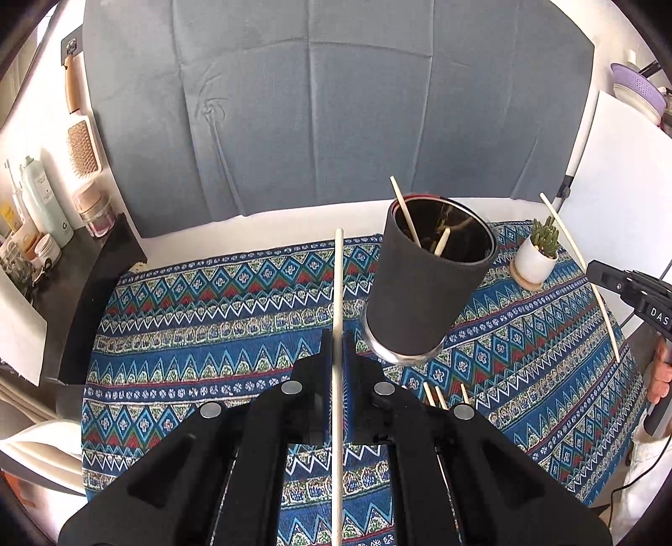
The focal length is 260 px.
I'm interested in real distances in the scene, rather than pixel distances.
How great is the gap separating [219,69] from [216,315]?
1.200 feet

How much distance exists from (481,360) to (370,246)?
25.0 centimetres

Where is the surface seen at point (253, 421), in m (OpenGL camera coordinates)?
(-0.024, -0.043, -0.064)

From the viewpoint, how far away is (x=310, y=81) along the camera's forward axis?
31.5 centimetres

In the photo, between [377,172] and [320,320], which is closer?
[320,320]

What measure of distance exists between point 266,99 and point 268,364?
1.238ft

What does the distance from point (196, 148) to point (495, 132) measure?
596 millimetres

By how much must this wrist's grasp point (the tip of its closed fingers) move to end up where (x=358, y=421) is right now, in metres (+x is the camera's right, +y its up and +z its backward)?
(0.007, -0.011, 0.060)

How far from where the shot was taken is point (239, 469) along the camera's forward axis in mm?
46

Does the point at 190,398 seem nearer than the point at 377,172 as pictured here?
Yes

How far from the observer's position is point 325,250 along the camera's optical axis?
16.36 inches

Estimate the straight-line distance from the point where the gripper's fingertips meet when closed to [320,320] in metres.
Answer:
0.20

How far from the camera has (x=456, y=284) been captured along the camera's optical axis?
0.632ft

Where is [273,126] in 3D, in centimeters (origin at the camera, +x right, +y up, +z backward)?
(-9.8, 23.6, -36.0)

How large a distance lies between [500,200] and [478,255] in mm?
497

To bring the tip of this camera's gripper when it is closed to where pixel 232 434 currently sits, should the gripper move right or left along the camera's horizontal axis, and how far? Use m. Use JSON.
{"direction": "left", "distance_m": 0.033}

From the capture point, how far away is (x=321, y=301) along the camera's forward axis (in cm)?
35.2

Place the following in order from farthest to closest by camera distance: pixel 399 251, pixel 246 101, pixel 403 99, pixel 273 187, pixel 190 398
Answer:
pixel 273 187 → pixel 403 99 → pixel 246 101 → pixel 190 398 → pixel 399 251

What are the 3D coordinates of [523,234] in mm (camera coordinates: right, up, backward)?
(434, 90, -477)

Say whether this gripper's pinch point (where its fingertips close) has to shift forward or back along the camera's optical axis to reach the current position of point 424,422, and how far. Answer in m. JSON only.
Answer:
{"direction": "back", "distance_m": 0.068}

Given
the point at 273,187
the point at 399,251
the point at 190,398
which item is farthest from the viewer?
the point at 273,187

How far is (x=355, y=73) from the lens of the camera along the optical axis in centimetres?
31.7

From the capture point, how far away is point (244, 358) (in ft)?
0.95

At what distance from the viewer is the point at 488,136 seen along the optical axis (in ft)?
1.42

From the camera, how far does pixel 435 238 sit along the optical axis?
27.6cm

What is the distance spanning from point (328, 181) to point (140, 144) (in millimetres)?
358
